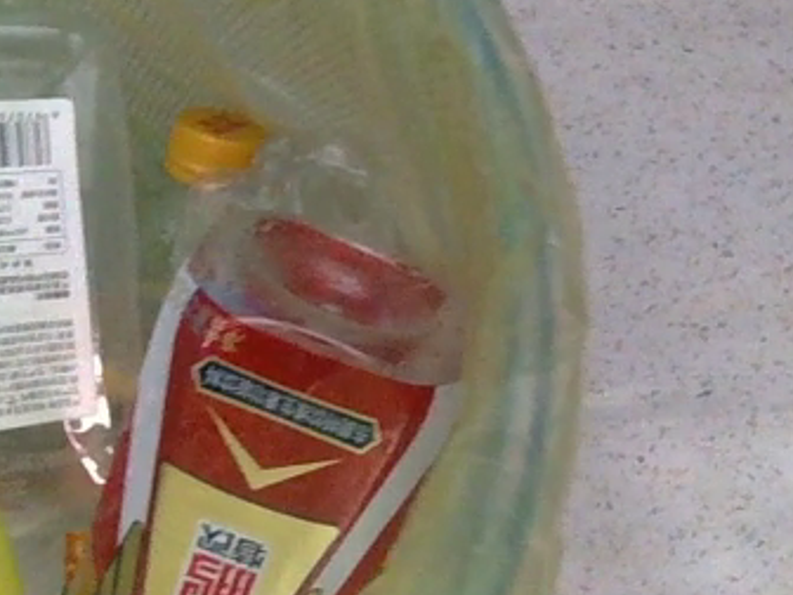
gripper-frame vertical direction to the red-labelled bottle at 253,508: down
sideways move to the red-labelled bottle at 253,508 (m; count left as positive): 0.043
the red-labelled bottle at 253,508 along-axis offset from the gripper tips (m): 0.073
